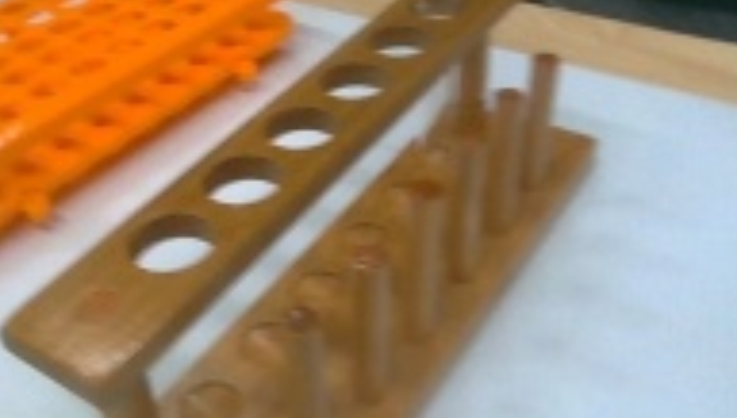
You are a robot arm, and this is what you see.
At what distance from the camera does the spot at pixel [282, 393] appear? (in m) ~0.260 m.
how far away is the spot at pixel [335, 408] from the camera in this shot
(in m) ~0.254 m.
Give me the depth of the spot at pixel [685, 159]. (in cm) ~37.4 cm.
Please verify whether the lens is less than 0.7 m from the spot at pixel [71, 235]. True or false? True.
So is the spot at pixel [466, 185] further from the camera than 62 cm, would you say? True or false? False.
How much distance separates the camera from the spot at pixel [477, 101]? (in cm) ~35.8 cm.
